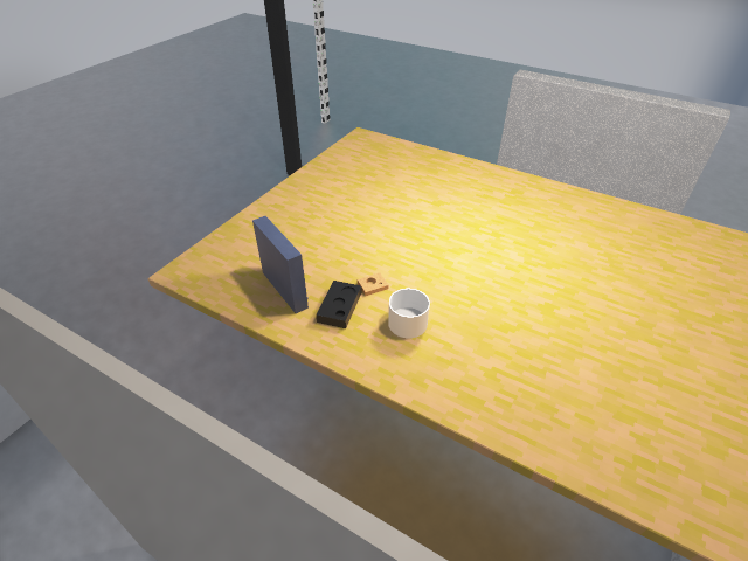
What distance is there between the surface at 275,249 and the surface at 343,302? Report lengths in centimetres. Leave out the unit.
19.8

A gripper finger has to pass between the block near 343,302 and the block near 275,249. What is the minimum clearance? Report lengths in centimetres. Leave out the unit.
3.5

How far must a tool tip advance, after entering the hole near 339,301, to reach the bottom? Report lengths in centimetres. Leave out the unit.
0.6

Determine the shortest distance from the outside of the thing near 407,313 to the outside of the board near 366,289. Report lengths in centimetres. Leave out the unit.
7.7

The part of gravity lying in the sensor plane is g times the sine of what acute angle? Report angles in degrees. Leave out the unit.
47

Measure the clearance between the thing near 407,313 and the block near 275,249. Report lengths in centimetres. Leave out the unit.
19.2

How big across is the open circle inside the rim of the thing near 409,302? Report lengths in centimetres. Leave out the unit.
8.5

